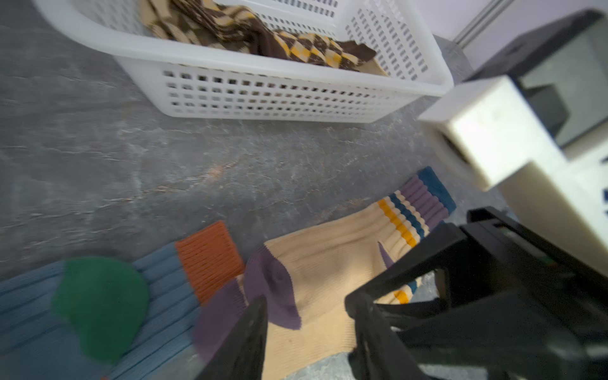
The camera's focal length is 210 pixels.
To get my fingers lined up with the ribbed blue socks near 158,294, which way and how far do I move sideways?
109 millimeters left

Say the depth of the ribbed blue socks near 158,294.
157 millimeters

